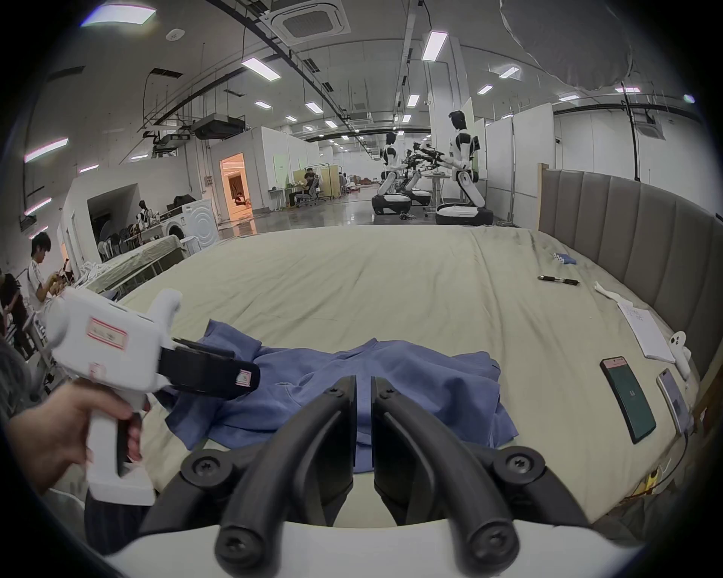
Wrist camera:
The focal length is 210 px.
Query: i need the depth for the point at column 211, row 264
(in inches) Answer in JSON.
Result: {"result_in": 29.8}
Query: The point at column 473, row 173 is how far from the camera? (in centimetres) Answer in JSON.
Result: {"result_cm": 211.3}
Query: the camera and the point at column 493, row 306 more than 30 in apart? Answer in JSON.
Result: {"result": false}
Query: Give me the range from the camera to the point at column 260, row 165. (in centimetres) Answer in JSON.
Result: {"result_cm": 588.1}
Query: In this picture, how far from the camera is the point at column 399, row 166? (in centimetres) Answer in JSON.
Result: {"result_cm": 334.7}
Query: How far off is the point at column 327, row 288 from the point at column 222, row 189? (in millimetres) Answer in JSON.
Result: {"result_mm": 8413}
